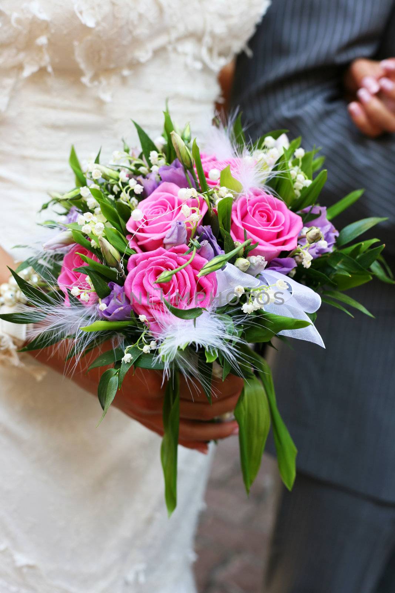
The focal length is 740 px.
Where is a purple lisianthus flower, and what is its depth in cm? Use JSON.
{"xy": [324, 230], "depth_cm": 56.4}
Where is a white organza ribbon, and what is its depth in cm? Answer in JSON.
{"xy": [290, 298], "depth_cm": 51.4}
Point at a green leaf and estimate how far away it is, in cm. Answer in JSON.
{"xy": [170, 440], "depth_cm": 57.7}
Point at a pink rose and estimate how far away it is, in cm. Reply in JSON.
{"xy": [170, 290], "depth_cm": 49.1}
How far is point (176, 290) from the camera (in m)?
0.490
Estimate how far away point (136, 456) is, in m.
0.752
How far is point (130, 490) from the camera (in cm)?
75.5
